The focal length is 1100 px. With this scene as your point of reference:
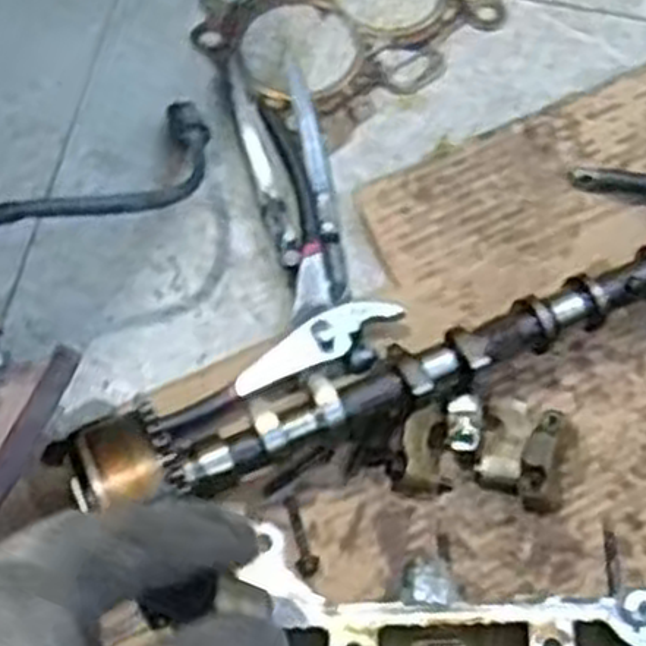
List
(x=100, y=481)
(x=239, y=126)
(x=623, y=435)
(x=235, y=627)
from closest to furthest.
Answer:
(x=235, y=627)
(x=100, y=481)
(x=623, y=435)
(x=239, y=126)

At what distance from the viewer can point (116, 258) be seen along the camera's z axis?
62.9cm

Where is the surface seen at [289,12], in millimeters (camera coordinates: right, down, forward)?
(-21, -199, 703)

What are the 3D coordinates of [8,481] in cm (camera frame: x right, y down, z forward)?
(-13.0, 6.5, 46.1)

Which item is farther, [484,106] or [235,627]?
[484,106]

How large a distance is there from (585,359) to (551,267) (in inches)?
2.33

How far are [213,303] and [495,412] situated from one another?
169 mm

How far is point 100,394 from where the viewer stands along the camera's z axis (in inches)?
23.33

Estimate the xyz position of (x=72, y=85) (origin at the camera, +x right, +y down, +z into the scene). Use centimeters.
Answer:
(-15.3, -14.5, 67.9)

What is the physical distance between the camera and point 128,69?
26.93 inches

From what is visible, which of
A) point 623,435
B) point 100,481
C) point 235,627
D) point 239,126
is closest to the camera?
point 235,627

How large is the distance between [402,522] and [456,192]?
0.633 feet

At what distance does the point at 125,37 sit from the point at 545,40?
0.266 m

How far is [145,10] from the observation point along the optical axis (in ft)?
2.300

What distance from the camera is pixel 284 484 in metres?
0.565

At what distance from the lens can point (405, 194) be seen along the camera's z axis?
625 millimetres

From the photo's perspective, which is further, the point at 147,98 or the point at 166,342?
the point at 147,98

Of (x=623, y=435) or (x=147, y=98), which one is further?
(x=147, y=98)

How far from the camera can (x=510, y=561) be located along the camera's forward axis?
55.4 cm

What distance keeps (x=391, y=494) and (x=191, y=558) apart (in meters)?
0.234

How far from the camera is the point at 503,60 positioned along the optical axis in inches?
27.12

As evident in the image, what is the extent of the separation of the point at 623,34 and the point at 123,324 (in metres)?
0.367

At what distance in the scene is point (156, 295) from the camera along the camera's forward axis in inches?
24.38
